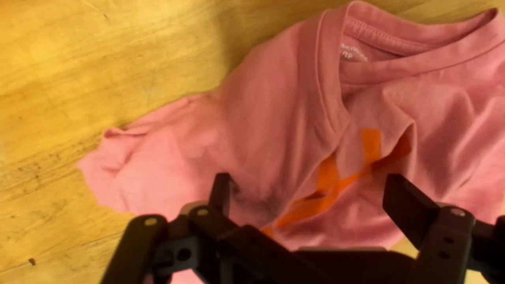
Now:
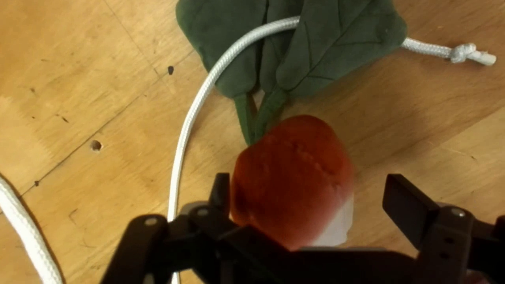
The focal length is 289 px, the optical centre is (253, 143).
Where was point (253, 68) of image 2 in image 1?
out of view
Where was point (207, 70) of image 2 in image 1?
out of view
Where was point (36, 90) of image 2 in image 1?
out of view
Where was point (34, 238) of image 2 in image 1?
out of view
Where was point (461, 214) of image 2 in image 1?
on the gripper
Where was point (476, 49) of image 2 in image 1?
out of view
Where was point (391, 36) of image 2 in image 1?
out of view
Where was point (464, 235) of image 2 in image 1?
on the gripper
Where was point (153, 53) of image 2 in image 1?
out of view
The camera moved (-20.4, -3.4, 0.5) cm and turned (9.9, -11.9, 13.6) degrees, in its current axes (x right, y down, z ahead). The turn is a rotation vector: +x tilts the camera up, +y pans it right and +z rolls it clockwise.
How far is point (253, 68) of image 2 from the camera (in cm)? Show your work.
Same point in image 1: out of view, so can't triangulate
Depth by eye ≈ 18.7 cm
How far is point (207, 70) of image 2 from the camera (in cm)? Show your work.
Same point in image 1: out of view, so can't triangulate
Depth by eye ≈ 19.7 cm
